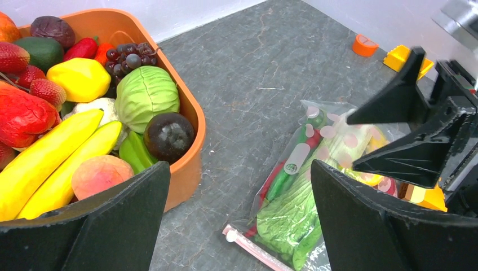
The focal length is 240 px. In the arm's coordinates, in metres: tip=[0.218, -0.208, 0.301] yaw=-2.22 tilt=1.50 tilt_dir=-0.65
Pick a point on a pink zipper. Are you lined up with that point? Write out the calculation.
Pink zipper: pixel (234, 236)
Going straight down, the gripper lands at: (233, 253)
Gap right in the image ≈ 0.000 m
Gap up in the image ≈ 0.018 m
Image right, in the arm's axes = (cos(yaw), sin(yaw)) = (cos(-2.22), sin(-2.22)) = (-0.605, -0.797)
Image up, in the arm's axes = (-sin(yaw), cos(yaw)) = (0.797, -0.605)
Move = gap right × image right + gap up × image up = 0.000 × (-0.605, -0.797) + 0.018 × (0.797, -0.605) = (0.014, -0.011) m
New position = tip + move = (0.218, -0.208) + (0.014, -0.011) = (0.232, -0.219) m
Length of the move = √(0.014² + (-0.011)²) = 0.018 m
Lined up (within 0.02 m)? 0.018 < 0.02, so yes
